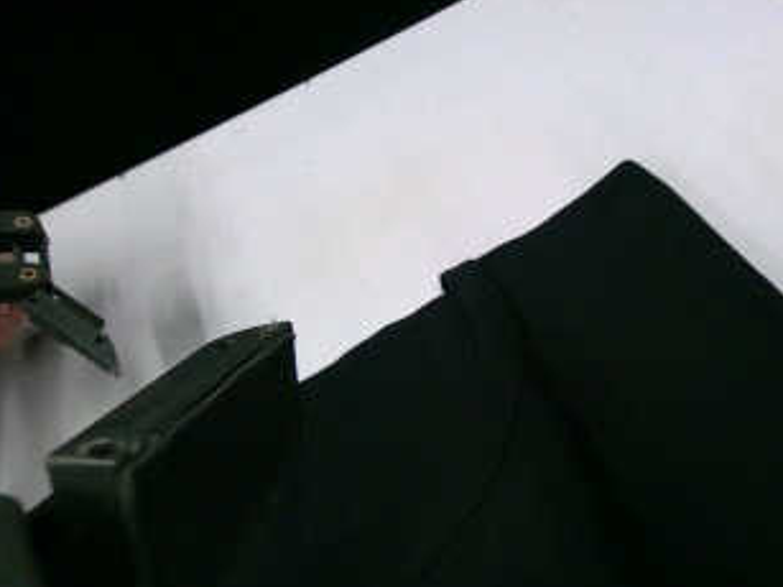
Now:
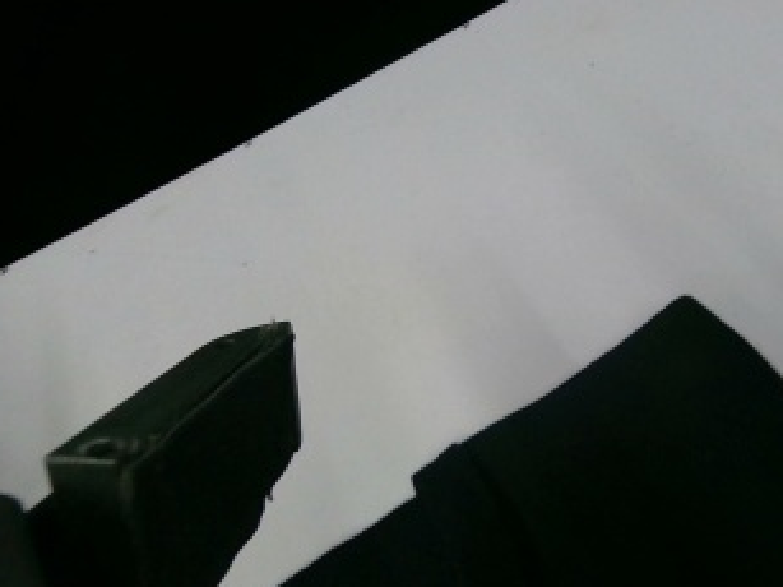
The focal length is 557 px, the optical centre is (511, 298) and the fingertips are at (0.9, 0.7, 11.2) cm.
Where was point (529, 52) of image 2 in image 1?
[526, 11]
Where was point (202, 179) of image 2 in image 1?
[271, 109]
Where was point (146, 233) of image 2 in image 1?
[231, 147]
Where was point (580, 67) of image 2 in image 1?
[565, 21]
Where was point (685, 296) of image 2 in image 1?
[629, 160]
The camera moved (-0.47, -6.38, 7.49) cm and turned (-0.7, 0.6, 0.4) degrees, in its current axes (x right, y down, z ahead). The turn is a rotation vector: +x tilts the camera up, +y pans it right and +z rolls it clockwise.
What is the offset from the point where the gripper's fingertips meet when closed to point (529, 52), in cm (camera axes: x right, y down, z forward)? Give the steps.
Match in image 1: (526, 11)
Lens distortion: small
Without the rotation = (526, 11) rotated by (0.7, -0.6, -0.4) degrees = (518, 2)
Disparity in y = 2 - 52 = -50 px
Pixels from centre = 2 - 298 = -296 px
Depth = (focal length * move down - pixels from centre * move ahead) / disparity = (557 * (-6.38) - (-296) * 7.49) / (-50) = (-3553.66 - (-2217.04)) / (-50) = -1336.62 / (-50) = 26.7 cm
Right of the camera = (x - centre x) * depth / focal length = (529 - 511) * 26.7 / 557 = 0.9 cm
Down from the camera = (y - centre y) * depth / focal length = (52 - 298) * 26.7 / 557 = -11.8 cm
Offset = (right, down, depth) - fingertips = (0.9, -11.8, 26.7) - (0.9, 0.7, 11.2) = (0.0, -12.5, 15.5) cm
Between the fingers? no
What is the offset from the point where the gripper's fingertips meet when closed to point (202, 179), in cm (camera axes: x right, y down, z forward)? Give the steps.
Match in image 1: (271, 109)
Lens distortion: small
Without the rotation = (271, 109) rotated by (0.7, -0.6, -0.4) degrees = (262, 102)
Disparity in y = 102 - 179 = -77 px
Pixels from centre = 102 - 298 = -196 px
Depth = (focal length * move down - pixels from centre * move ahead) / disparity = (557 * (-6.38) - (-196) * 7.49) / (-77) = (-3553.66 - (-1468.04)) / (-77) = -2085.62 / (-77) = 27.1 cm
Right of the camera = (x - centre x) * depth / focal length = (202 - 511) * 27.1 / 557 = -15.0 cm
Down from the camera = (y - centre y) * depth / focal length = (179 - 298) * 27.1 / 557 = -5.8 cm
Offset = (right, down, depth) - fingertips = (-15.0, -5.8, 27.1) - (0.9, 0.7, 11.2) = (-15.9, -6.5, 15.9) cm
Between the fingers? no
